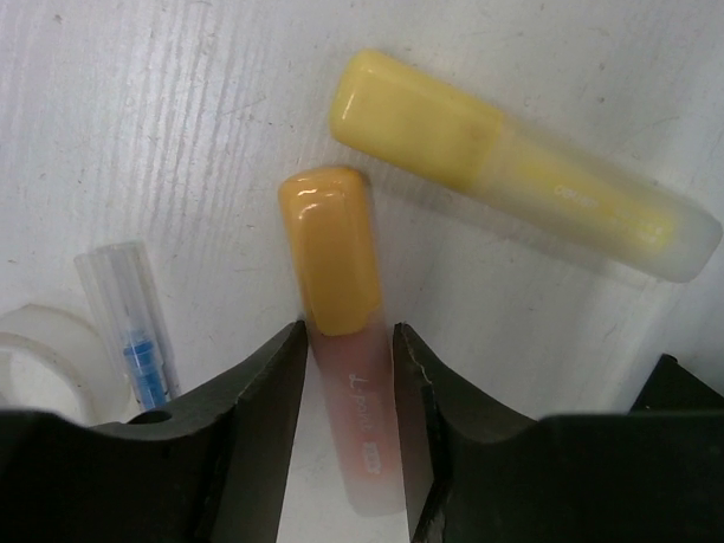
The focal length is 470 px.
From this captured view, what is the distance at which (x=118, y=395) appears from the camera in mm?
150

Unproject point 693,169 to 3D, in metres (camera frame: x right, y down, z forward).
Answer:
(0.100, -0.031, 0.137)

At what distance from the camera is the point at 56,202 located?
0.135 meters

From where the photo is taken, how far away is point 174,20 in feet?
0.399

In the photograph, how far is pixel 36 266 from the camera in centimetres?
14.1

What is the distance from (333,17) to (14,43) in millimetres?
83

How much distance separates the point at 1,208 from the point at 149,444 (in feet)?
0.429

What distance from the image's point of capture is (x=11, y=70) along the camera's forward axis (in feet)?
0.406

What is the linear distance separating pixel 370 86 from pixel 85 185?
8.7 centimetres

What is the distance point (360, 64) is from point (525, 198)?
0.055 metres

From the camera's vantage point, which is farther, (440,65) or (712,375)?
(712,375)

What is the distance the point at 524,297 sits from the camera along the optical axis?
0.148m

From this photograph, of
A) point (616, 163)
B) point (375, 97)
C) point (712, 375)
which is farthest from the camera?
point (712, 375)

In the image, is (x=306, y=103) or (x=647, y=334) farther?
(x=647, y=334)

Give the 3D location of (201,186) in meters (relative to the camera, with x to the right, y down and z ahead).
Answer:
(-0.046, -0.025, 0.135)

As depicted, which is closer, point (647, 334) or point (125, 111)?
point (125, 111)

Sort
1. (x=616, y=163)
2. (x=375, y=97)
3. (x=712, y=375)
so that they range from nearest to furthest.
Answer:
(x=375, y=97), (x=616, y=163), (x=712, y=375)

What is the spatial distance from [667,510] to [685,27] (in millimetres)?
144

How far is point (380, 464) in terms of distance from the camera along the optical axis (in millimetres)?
158

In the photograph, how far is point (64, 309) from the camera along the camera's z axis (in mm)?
143

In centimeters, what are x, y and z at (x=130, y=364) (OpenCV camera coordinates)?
(-7.3, 3.0, 14.6)

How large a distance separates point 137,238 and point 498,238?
0.358 feet

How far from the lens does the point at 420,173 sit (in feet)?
0.402
